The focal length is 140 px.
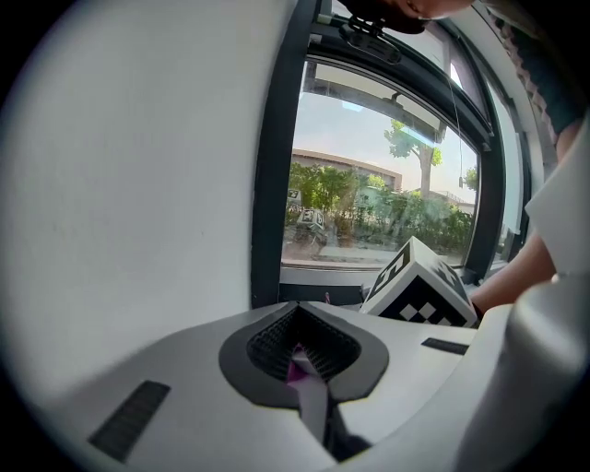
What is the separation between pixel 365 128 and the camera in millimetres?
298

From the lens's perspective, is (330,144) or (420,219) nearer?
(330,144)

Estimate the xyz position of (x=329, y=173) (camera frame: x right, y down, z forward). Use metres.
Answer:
(0.079, -0.149, 0.317)

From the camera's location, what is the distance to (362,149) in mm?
310

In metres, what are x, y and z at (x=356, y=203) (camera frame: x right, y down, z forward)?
(0.153, -0.082, 0.338)

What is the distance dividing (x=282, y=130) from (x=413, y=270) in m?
0.202

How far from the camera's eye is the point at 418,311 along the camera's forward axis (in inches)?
2.79

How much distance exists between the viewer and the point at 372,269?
0.371m

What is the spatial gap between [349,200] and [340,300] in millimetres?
241

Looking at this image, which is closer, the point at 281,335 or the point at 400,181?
the point at 281,335

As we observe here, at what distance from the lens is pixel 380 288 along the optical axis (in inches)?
4.11

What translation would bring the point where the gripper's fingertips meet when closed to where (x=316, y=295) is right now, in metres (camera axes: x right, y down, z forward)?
(0.033, 0.074, 0.168)

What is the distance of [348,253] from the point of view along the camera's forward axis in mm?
366

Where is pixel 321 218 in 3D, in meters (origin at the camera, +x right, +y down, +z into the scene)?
(0.060, -0.042, 0.339)

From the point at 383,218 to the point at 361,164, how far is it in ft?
0.522

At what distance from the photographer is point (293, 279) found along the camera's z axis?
0.285 metres

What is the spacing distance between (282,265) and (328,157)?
29.0cm

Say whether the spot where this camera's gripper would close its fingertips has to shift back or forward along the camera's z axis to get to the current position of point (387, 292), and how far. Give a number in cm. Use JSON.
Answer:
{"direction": "back", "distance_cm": 2.9}

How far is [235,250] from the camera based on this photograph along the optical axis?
13.9 centimetres

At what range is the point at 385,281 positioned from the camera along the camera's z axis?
0.336ft

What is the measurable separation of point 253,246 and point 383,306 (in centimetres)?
16.6

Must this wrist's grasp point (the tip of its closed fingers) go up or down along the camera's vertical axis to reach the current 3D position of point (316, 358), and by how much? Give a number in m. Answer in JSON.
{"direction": "down", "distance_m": 0.034}

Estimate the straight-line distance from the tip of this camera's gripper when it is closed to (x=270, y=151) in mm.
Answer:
173

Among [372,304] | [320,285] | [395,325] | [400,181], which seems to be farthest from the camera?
[400,181]

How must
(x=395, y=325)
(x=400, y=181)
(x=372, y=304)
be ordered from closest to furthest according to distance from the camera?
1. (x=395, y=325)
2. (x=372, y=304)
3. (x=400, y=181)

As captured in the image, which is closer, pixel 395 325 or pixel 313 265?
pixel 395 325

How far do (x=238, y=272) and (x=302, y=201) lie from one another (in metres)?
0.229
